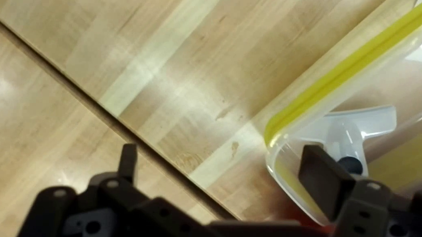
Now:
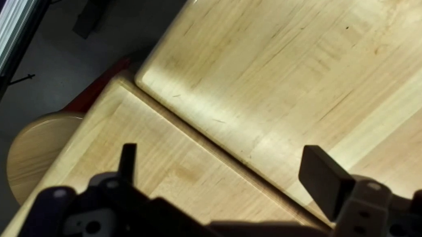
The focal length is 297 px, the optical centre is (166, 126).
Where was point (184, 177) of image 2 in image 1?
[12, 82]
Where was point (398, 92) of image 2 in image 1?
[178, 9]
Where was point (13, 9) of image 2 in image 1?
out of view
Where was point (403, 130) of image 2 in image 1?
[186, 46]
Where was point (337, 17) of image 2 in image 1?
out of view
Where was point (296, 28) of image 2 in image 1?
out of view
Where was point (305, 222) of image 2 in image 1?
[118, 131]
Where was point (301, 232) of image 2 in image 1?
on the gripper
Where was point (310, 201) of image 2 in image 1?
[118, 110]
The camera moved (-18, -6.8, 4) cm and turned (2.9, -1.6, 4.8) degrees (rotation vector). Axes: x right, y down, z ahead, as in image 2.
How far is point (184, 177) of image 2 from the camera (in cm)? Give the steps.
Match in image 1: (12, 82)
Lens distortion: small
With the camera's turn undone = (12, 82) rotated by (-2.9, 1.6, -4.8) degrees = (21, 110)
Disparity in x = 21 - 184 = -163 px
Pixels from centre = 21 - 166 = -145 px
Depth = (focal length * move right - pixels from centre * move ahead) / disparity = (297 * (-18) - (-145) * 4) / (-163) = (-5346 - (-580)) / (-163) = -4766 / (-163) = 29.2 cm
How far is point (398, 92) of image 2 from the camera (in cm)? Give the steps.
Match in image 1: (178, 9)
Lens distortion: small
With the camera's turn undone = (178, 9) rotated by (-2.9, 1.6, -4.8) degrees = (177, 25)
Disparity in x = 177 - 398 = -221 px
Pixels from centre = 177 - 166 = 11 px
Depth = (focal length * move right - pixels from centre * move ahead) / disparity = (297 * (-18) - 11 * 4) / (-221) = (-5346 - 44) / (-221) = -5390 / (-221) = 24.4 cm
